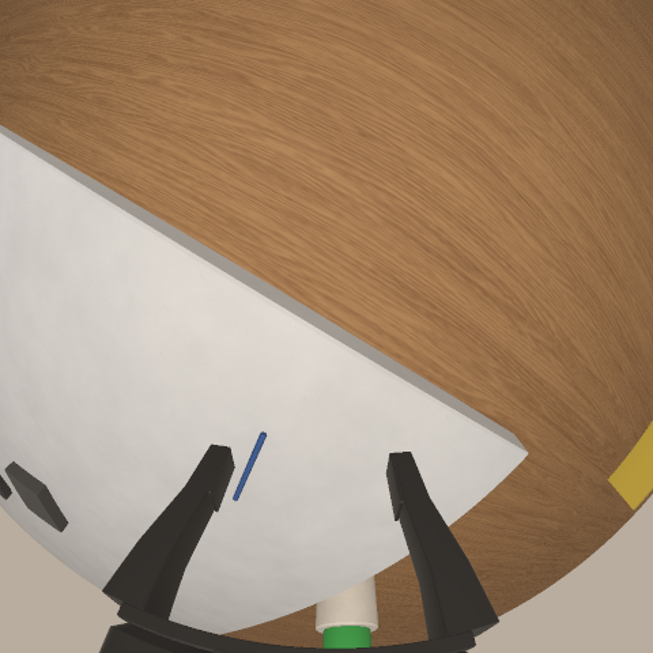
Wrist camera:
How much should the claw move across and up or down to aim at the spot at pixel [227, 329]? Roughly is fine. Use a full sentence. Lining the jaws up with the spot at pixel [227, 329] requires a translation of 4 centimetres left and 6 centimetres up.
Before grasping the driver bit, does the gripper need to go left? yep
how far is the box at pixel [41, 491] off the gripper centerline, left or right? Roughly is fine. Use a full sentence. To be in line with the box, the fingertips should slide 36 centimetres left.
Going 5 centimetres along the direction the fingers point: short of the driver bit still? nope
Is it a move to the right to line the TCP up with the spot at pixel [132, 407]? nope
